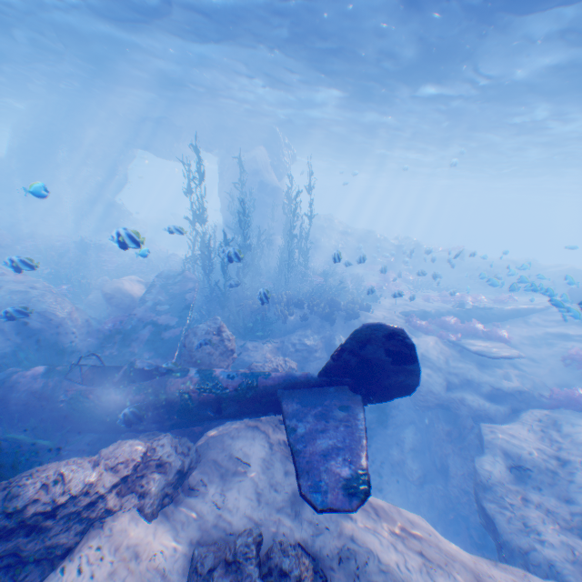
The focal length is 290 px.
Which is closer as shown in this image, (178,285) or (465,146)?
(178,285)

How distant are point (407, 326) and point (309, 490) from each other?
13.0 meters

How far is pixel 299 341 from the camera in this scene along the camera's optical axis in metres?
12.8

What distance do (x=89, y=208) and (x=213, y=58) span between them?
20317 mm

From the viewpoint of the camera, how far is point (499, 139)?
24.1 metres

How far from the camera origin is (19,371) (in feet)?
23.2

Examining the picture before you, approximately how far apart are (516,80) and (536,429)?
1609 cm

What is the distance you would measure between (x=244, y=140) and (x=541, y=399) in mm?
26741

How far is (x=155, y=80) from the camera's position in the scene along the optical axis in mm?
18469

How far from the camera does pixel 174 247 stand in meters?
39.0

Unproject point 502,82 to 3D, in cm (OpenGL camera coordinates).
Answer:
(1072, 1058, -1475)

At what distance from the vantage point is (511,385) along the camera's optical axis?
37.4ft

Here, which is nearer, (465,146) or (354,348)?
(354,348)

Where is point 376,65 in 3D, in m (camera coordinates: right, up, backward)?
(4.17, 11.05, -14.28)

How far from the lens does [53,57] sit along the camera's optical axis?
54.4 ft

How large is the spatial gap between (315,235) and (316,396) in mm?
24454

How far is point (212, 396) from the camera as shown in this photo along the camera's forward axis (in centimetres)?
613

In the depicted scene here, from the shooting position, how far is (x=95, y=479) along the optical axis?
14.9ft

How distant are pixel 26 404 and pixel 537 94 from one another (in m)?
25.0

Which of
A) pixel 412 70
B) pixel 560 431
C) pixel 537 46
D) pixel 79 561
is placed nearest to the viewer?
pixel 79 561

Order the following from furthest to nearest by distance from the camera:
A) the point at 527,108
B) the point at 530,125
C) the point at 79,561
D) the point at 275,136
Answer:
the point at 275,136 > the point at 530,125 > the point at 527,108 > the point at 79,561

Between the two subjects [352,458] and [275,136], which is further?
[275,136]

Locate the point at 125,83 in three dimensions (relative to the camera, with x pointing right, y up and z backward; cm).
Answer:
(-1098, 1382, -1936)
